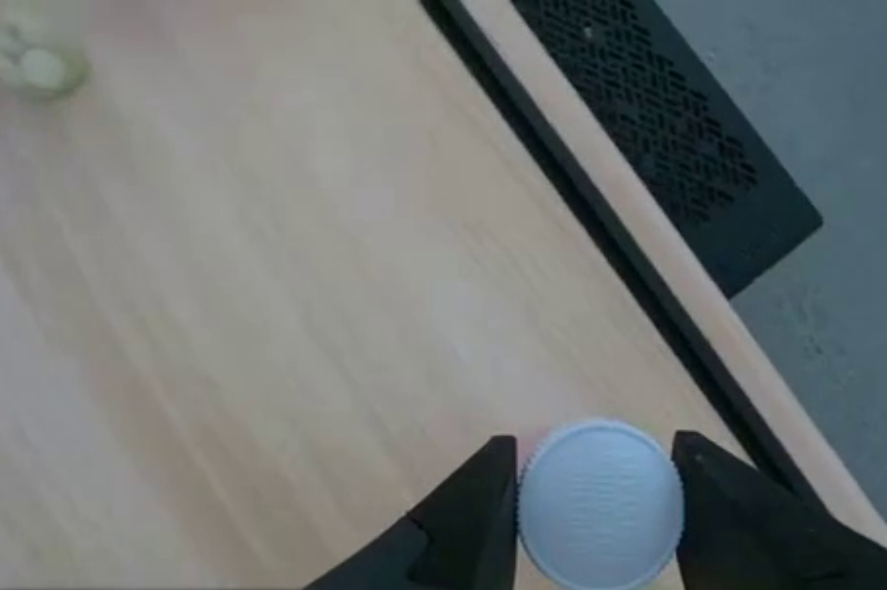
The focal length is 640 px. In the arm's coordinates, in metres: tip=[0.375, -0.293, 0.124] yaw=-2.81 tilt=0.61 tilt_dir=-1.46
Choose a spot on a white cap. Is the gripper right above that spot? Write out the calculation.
White cap: at (600, 481)
Going straight down, the gripper lands at: (592, 463)
Error right in the picture ≈ -0.004 m
Error up in the picture ≈ -0.004 m
Picture right, in the arm's axes = (cos(yaw), sin(yaw)) = (cos(-2.81), sin(-2.81)) = (-0.946, -0.326)
Picture up, in the arm's axes = (-sin(yaw), cos(yaw)) = (0.326, -0.946)
Move = error right × picture right + error up × picture up = -0.004 × (-0.946, -0.326) + (-0.004) × (0.326, -0.946) = (0.002, 0.005) m
Goal = tip + move = (0.375, -0.293) + (0.002, 0.005) = (0.377, -0.288) m
Length of the move = √(0.002² + 0.005²) = 0.005 m
Lined up (within 0.02 m)? 0.005 < 0.02, so yes
